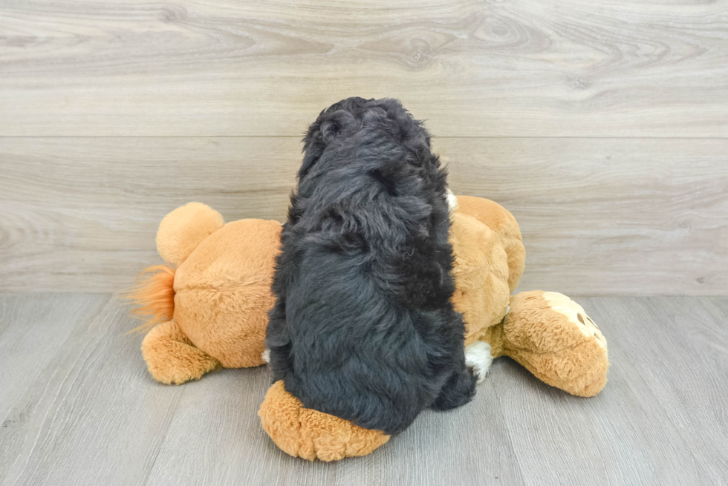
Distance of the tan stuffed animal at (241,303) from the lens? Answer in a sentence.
The tan stuffed animal at (241,303) is at a depth of 661mm.
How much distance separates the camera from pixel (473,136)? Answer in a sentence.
From the lens, pixel (473,136) is about 780mm away.
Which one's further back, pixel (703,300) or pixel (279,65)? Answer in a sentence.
Between pixel (703,300) and pixel (279,65), the greater distance from the camera belongs to pixel (703,300).
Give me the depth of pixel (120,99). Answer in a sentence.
Looking through the camera, pixel (120,99) is about 768mm away.
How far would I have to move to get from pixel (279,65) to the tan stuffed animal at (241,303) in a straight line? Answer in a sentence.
The vector from pixel (279,65) to the tan stuffed animal at (241,303) has a length of 259mm.
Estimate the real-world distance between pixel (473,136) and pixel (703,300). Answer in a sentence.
The estimated distance from pixel (703,300) to pixel (473,136) is 356mm.
